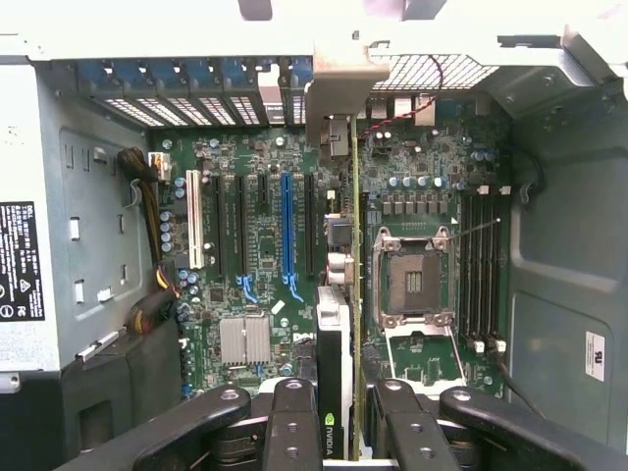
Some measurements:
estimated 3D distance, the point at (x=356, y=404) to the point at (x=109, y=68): 9 inches.
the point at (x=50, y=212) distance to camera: 8 inches.
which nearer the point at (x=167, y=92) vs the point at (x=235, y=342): The point at (x=167, y=92).
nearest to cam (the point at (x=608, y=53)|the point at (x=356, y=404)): The point at (x=356, y=404).
